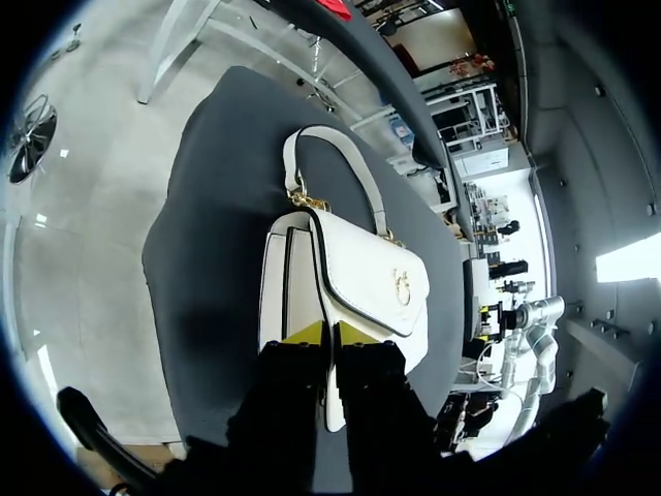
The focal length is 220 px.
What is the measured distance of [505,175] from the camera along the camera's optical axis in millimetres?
4128

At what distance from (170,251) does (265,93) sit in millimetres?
170

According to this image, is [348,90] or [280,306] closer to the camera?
[280,306]

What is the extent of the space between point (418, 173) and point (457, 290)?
0.858 metres

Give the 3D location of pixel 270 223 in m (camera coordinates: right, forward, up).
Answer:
(-0.046, 0.162, 0.017)

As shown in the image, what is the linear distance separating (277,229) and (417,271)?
139 mm

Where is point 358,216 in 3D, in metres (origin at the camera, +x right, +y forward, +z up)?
(0.034, 0.260, 0.035)

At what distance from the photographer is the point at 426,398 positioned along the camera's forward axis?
1.341 ft

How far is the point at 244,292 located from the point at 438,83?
11.620ft

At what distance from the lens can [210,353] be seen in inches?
4.29

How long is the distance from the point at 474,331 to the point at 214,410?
7.389 ft

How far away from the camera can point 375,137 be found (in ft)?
7.710

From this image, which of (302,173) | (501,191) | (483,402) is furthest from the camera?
(501,191)

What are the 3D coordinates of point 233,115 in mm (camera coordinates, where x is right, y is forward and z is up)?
(-79, 143, 107)

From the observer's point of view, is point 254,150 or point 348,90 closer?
point 254,150

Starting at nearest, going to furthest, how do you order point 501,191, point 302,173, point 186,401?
point 186,401 < point 302,173 < point 501,191

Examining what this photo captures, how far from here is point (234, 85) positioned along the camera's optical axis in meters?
0.144

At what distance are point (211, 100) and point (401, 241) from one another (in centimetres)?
32.5

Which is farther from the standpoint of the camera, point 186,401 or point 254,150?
point 254,150

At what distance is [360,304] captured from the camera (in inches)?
4.94

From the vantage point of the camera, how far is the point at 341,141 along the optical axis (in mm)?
235

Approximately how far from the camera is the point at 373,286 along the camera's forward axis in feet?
0.459

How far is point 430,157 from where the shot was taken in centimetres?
112.5
